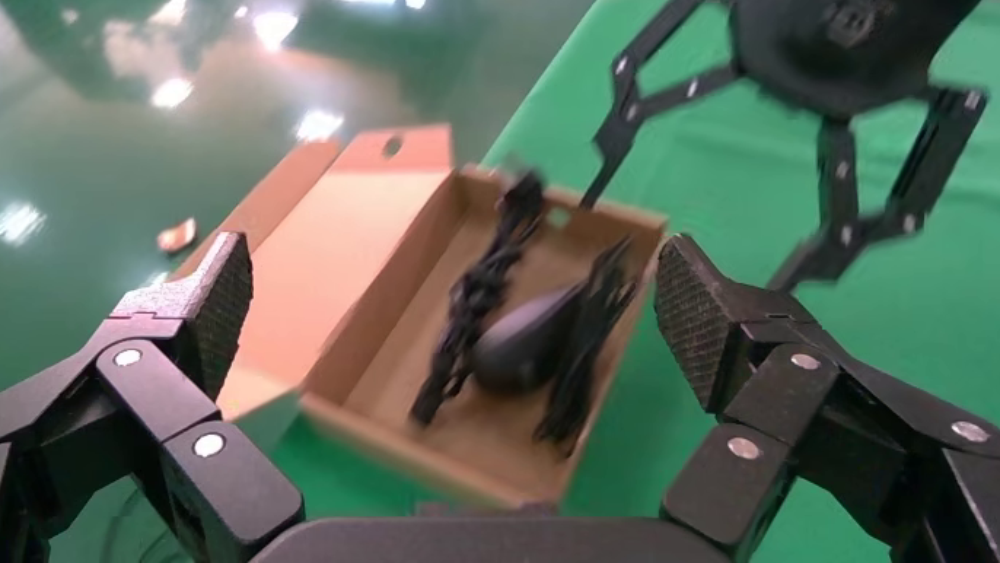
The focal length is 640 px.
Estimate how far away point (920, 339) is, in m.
0.429
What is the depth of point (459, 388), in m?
0.460
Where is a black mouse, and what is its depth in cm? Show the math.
Location: (519, 347)
Opposite edges: (474, 380), (575, 319)
Size in the image = sqrt((575 - 474)^2 + (380 - 319)^2) = 118 px
Physical size ≈ 8.2 cm
Distance = focal length * physical size / size in the image = 640 * 8.2 / 118 = 44.5 cm
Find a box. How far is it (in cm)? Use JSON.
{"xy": [369, 223], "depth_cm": 57.1}
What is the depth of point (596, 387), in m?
0.436
